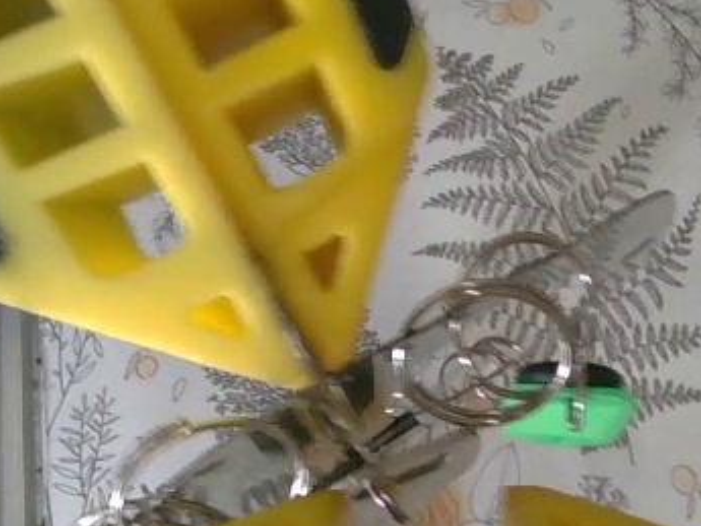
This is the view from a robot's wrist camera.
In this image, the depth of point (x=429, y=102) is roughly 29.4 cm.
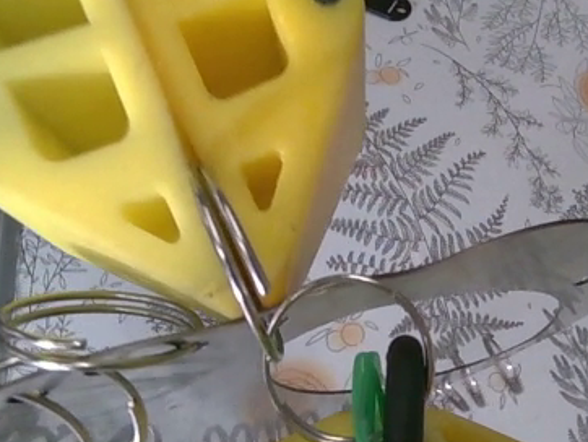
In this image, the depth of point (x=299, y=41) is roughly 7.2 cm.
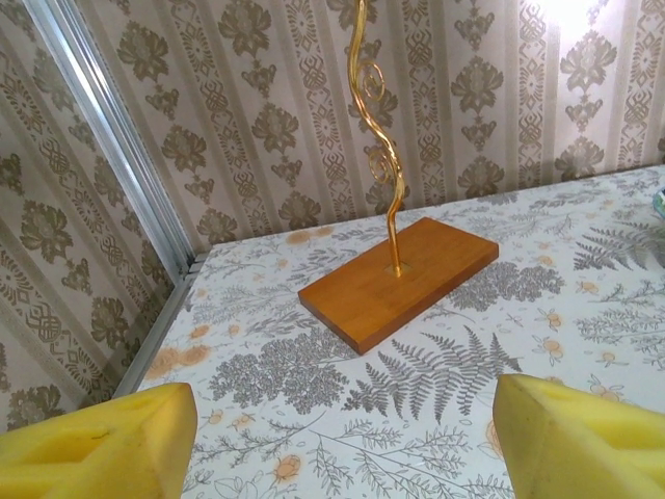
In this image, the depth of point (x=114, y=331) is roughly 52.6 cm.
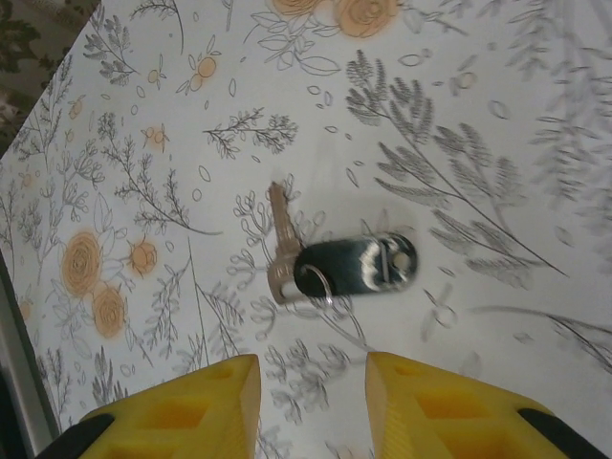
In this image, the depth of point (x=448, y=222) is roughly 13.0 cm.
